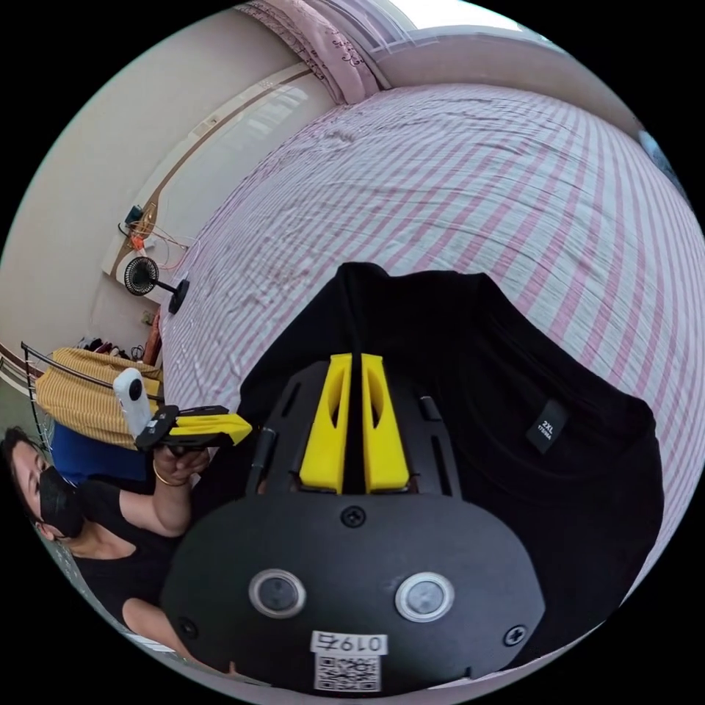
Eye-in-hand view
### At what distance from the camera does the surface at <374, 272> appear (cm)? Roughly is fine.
25

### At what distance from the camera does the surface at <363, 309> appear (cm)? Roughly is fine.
26

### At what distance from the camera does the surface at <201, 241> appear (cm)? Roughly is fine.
106

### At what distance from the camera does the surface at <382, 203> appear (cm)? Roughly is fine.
34

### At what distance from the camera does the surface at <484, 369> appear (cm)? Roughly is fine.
18

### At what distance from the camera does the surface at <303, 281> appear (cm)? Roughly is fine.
38

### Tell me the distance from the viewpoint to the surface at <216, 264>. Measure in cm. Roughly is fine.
72

